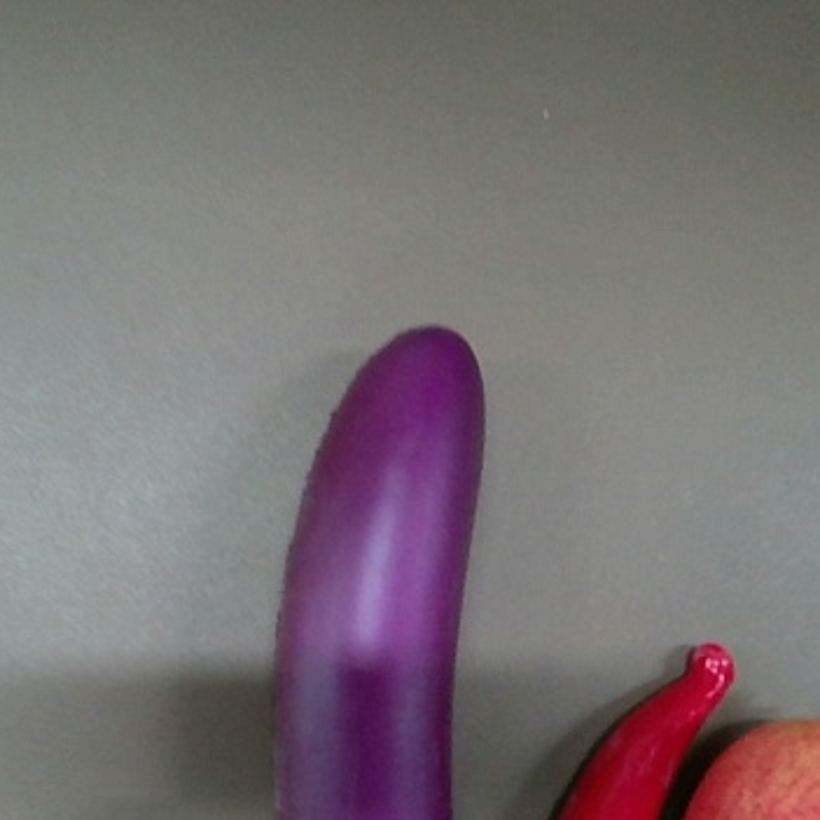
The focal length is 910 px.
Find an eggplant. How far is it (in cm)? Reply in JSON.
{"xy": [379, 554], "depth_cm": 18.0}
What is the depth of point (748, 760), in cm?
20.0
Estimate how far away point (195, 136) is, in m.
0.23
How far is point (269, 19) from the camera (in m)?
0.23
